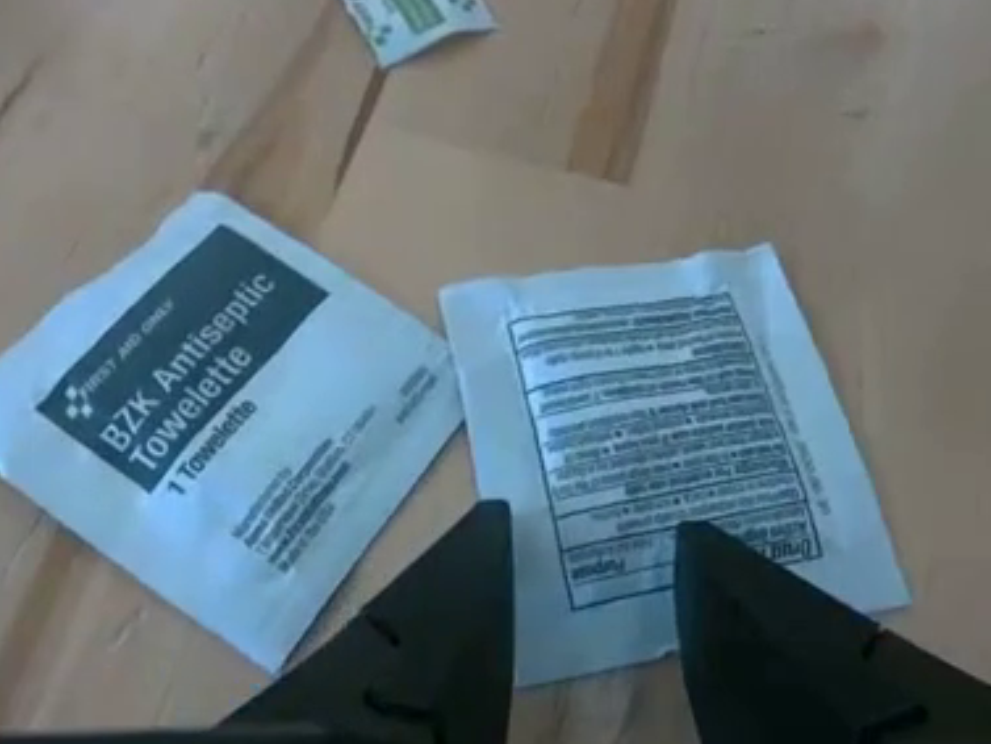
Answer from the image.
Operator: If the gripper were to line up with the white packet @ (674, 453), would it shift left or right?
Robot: That's right.
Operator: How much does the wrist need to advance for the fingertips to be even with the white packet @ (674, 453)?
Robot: About 1.1 centimeters.
